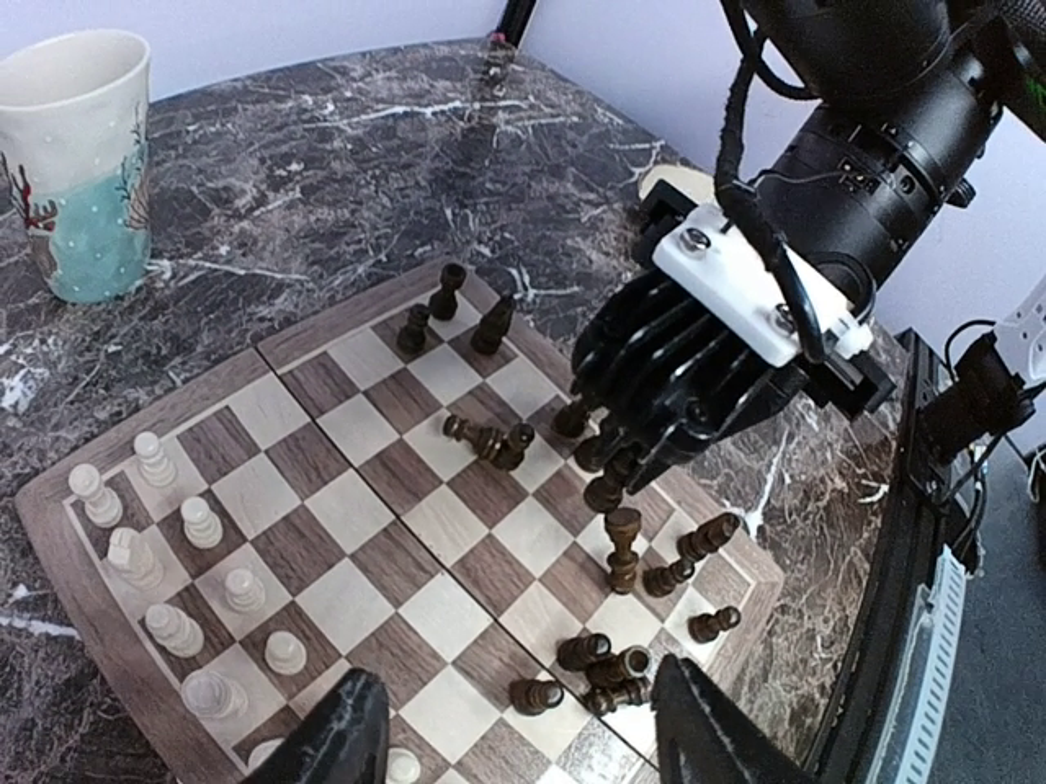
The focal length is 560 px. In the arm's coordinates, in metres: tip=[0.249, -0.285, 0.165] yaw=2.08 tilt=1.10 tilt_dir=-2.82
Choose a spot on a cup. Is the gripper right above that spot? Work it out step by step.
Cup: at (74, 147)
Spot straight below the gripper: (397, 728)
Gap right in the image ≈ -0.197 m
Gap up in the image ≈ 0.190 m
Image right, in the arm's axes = (cos(yaw), sin(yaw)) = (cos(2.08), sin(2.08)) = (-0.487, 0.873)
Image up, in the arm's axes = (-sin(yaw), cos(yaw)) = (-0.873, -0.487)
Move = gap right * image right + gap up * image up = -0.197 * (-0.487, 0.873) + 0.190 * (-0.873, -0.487) = (-0.070, -0.265) m
New position = tip + move = (0.249, -0.285) + (-0.070, -0.265) = (0.179, -0.550) m
Distance to move = sqrt((-0.070)^2 + (-0.265)^2) = 0.274 m
Lined up (within 0.02 m)? 0.274 >= 0.02, so no
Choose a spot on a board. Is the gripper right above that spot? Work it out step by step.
Board: at (422, 567)
Spot straight below the gripper: (397, 728)
Gap right in the image ≈ 0.003 m
Gap up in the image ≈ 0.068 m
Image right, in the arm's axes = (cos(yaw), sin(yaw)) = (cos(2.08), sin(2.08)) = (-0.487, 0.873)
Image up, in the arm's axes = (-sin(yaw), cos(yaw)) = (-0.873, -0.487)
Move = gap right * image right + gap up * image up = 0.003 * (-0.487, 0.873) + 0.068 * (-0.873, -0.487) = (-0.061, -0.030) m
New position = tip + move = (0.249, -0.285) + (-0.061, -0.030) = (0.188, -0.315) m
Distance to move = sqrt((-0.061)^2 + (-0.030)^2) = 0.068 m
Lined up (within 0.02 m)? 0.068 >= 0.02, so no
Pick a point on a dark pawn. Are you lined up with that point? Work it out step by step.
Dark pawn: at (451, 276)
Spot straight below the gripper: (397, 728)
Gap right in the image ≈ 0.001 m
Gap up in the image ≈ 0.221 m
Image right, in the arm's axes = (cos(yaw), sin(yaw)) = (cos(2.08), sin(2.08)) = (-0.487, 0.873)
Image up, in the arm's axes = (-sin(yaw), cos(yaw)) = (-0.873, -0.487)
Move = gap right * image right + gap up * image up = 0.001 * (-0.487, 0.873) + 0.221 * (-0.873, -0.487) = (-0.193, -0.107) m
New position = tip + move = (0.249, -0.285) + (-0.193, -0.107) = (0.056, -0.392) m
Distance to move = sqrt((-0.193)^2 + (-0.107)^2) = 0.221 m
Lined up (within 0.02 m)? 0.221 >= 0.02, so no
